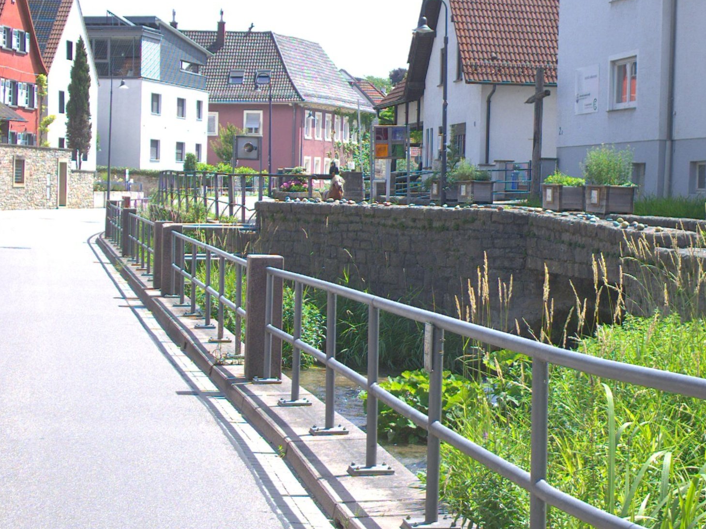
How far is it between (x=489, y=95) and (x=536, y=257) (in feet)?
105

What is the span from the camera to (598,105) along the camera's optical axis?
4311cm

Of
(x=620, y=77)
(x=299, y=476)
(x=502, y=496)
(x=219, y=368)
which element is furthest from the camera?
(x=620, y=77)

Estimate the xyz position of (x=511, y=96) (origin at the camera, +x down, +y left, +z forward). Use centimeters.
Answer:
(-523, -496, 5198)

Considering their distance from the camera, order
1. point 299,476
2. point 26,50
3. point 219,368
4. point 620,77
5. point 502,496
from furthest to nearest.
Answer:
point 26,50
point 620,77
point 219,368
point 299,476
point 502,496

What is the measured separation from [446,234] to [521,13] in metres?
32.5

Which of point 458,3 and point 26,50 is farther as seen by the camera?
point 26,50

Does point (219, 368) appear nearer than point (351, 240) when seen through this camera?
Yes

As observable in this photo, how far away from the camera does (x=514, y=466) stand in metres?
7.61

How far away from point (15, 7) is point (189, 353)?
62.7 metres

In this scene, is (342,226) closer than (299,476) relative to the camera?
No

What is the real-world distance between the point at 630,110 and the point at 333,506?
108 feet

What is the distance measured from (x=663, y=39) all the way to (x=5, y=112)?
132 feet

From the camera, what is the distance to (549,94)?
45.4 metres

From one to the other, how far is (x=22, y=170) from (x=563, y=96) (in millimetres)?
30008

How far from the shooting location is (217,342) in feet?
60.8

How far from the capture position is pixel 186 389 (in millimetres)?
14894

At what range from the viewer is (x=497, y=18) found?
5315cm

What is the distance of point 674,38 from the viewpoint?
37.6m

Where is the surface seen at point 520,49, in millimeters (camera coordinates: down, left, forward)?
(-6740, -5299, 52281)

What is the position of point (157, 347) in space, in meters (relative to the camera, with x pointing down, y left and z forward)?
(0.94, 2.21, 18.82)

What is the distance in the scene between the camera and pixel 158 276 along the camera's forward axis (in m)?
30.0

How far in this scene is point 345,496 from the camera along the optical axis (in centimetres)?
887
